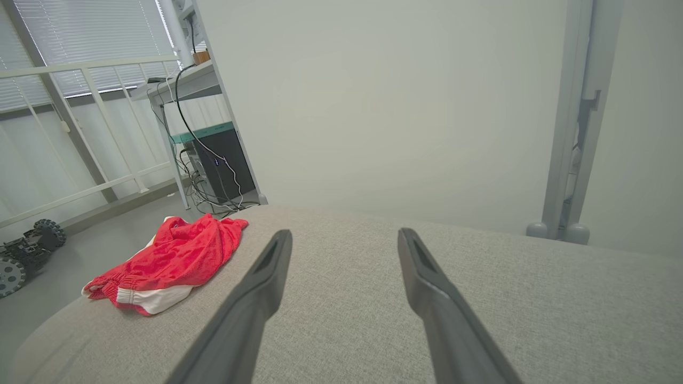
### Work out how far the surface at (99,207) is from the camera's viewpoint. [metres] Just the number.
2.082

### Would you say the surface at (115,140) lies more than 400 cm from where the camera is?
No

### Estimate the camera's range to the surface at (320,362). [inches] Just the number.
8.4

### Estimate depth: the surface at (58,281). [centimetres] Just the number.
133.0

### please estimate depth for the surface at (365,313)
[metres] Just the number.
0.249

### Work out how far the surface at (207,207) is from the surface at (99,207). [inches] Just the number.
40.1

